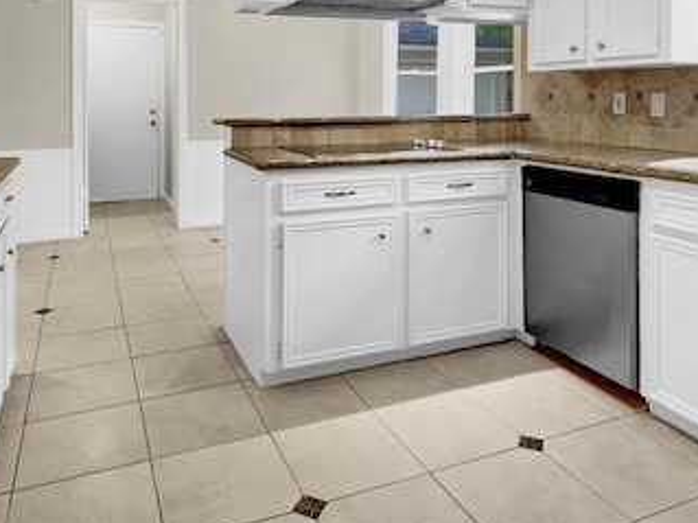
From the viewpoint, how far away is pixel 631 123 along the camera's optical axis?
11.3 feet

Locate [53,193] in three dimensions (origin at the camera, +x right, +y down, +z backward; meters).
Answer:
(-2.47, -0.57, -5.67)

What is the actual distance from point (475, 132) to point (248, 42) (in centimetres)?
306

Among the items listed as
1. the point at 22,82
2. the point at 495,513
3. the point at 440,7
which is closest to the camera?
the point at 495,513

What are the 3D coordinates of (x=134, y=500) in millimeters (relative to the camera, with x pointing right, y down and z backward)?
(-636, 699, -2048)

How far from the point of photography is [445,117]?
3.76 meters

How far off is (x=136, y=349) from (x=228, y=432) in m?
0.98

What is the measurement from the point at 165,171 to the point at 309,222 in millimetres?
5425

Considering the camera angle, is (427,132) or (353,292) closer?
(353,292)

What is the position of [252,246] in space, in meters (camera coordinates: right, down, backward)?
(-0.41, -0.07, -2.87)

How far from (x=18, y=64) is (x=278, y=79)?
7.21 ft

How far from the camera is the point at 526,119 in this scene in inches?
161

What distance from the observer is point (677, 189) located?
7.79 feet

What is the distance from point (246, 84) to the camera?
623 cm

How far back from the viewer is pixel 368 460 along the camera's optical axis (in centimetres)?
229

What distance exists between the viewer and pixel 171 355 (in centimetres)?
316

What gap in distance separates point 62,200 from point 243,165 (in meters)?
3.38

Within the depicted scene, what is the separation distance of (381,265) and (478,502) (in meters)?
1.14

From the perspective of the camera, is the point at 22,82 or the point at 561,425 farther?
the point at 22,82

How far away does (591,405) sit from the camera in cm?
270

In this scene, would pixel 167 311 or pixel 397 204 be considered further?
pixel 167 311

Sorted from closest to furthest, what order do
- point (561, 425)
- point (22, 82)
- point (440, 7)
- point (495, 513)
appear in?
point (495, 513) → point (561, 425) → point (440, 7) → point (22, 82)

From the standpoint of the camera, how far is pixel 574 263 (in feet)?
9.53
